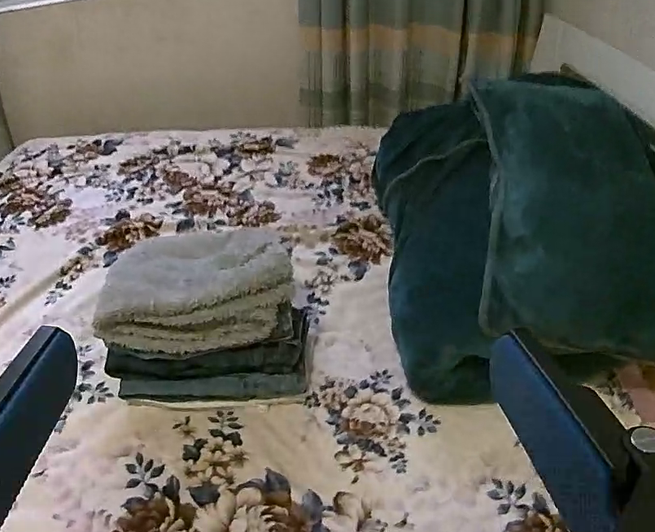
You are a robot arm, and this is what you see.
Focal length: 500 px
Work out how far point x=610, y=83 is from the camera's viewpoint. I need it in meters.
Looks like 1.21 meters.
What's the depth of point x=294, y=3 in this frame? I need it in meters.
1.58 meters from the camera.
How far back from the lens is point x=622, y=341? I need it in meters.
About 0.74 meters from the camera.
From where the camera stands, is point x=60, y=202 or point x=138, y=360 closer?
Point x=138, y=360 is closer.
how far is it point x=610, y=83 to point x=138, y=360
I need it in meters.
I'd say 1.38 meters.
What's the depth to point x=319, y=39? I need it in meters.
I'd say 1.61 meters.
